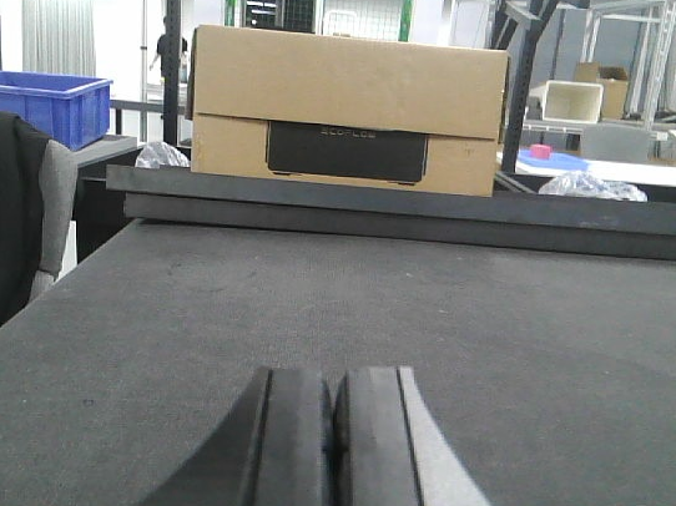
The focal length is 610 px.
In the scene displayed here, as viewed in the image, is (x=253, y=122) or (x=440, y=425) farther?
(x=253, y=122)

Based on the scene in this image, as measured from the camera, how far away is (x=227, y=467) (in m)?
0.083

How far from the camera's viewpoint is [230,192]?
0.885 metres

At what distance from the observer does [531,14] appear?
4.909ft

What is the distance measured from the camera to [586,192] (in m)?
1.551

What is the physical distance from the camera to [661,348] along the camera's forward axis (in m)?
0.628

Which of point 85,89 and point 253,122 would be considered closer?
point 253,122

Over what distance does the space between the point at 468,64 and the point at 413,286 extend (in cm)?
35.9

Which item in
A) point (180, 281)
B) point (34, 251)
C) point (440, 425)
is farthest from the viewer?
point (34, 251)

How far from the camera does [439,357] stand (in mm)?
561

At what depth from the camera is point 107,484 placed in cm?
36.6

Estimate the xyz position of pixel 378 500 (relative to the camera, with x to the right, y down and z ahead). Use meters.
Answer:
(0.005, 0.031, 0.079)

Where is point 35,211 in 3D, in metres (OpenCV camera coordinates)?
(-0.494, -0.068, 1.006)

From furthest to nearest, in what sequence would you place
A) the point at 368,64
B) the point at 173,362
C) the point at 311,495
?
the point at 368,64 → the point at 173,362 → the point at 311,495

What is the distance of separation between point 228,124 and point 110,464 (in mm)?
595

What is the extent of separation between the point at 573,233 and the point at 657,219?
126 millimetres

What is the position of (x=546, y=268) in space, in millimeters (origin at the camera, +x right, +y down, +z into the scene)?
(282, 21, 851)

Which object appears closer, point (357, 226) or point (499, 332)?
point (499, 332)

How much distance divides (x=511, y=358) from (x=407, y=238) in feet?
1.235

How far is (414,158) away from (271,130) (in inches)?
8.47

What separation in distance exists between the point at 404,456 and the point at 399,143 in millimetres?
849

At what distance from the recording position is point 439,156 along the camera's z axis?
919mm

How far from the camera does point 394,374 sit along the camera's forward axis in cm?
10.7
